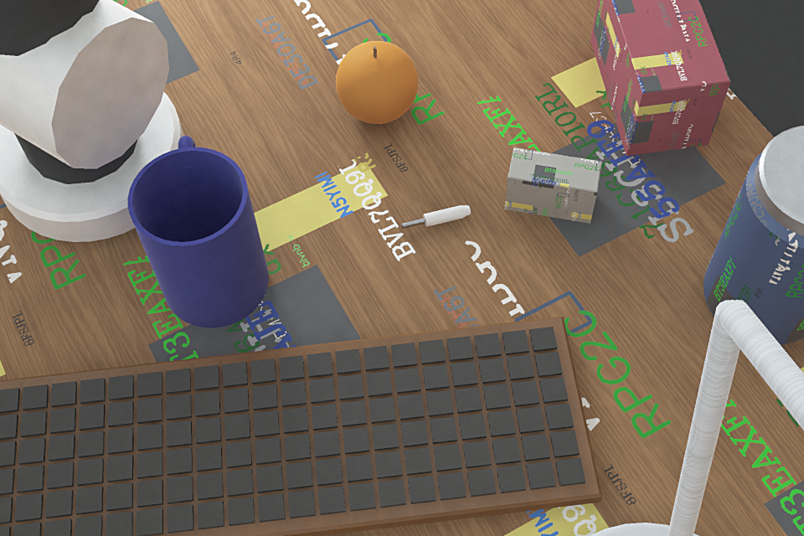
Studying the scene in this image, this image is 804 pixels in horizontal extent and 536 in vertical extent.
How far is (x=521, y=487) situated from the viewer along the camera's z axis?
696 millimetres

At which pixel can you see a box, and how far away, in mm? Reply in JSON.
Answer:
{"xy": [659, 72], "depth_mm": 789}

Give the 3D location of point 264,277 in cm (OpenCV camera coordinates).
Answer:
(-9.7, 0.7, 77.9)

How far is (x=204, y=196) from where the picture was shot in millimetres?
766

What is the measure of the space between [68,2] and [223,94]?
221mm

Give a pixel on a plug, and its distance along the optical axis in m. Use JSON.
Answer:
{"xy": [440, 216], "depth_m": 0.811}

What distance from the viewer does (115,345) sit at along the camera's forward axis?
0.772m

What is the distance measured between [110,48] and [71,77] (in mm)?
34

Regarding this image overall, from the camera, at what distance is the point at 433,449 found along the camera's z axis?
71.3 centimetres

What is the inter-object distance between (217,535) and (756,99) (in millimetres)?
1433

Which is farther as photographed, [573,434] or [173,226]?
[173,226]

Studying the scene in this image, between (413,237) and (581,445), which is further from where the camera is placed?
(413,237)

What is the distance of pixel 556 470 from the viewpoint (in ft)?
2.311

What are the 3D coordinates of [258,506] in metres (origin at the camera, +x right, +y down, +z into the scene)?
(-0.090, 0.149, 0.693)

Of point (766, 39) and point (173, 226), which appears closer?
point (173, 226)

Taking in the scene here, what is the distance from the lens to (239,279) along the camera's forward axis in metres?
0.740

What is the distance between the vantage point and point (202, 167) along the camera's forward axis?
73.6 centimetres

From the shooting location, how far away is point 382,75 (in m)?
0.820

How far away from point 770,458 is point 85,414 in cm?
44.9
